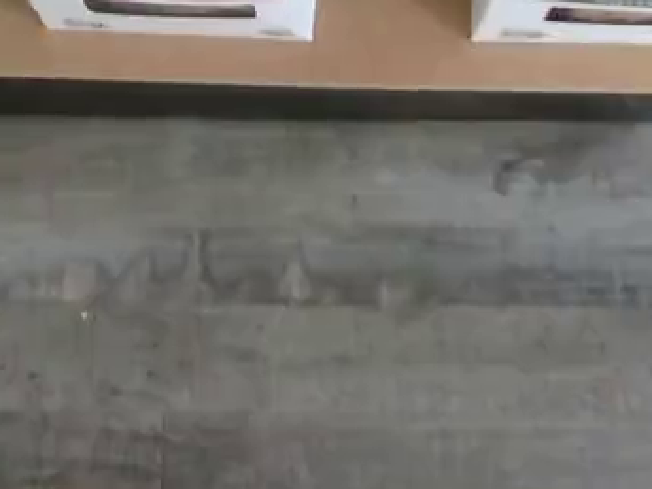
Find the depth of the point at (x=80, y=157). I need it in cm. Approx. 58.2 cm
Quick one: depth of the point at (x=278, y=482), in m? Approx. 0.559 m
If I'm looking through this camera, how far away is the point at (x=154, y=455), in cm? Approx. 55.8 cm
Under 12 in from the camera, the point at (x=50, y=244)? No
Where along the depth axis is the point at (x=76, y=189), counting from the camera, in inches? Approx. 22.8 in
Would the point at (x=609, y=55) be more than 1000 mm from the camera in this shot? No
